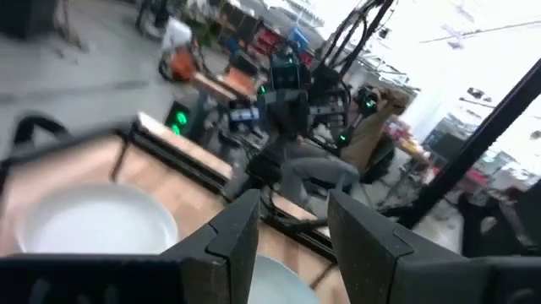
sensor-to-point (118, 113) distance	8 ft.
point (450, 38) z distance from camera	13 ft.
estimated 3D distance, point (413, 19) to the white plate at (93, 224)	16 ft.
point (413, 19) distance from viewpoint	13 ft.
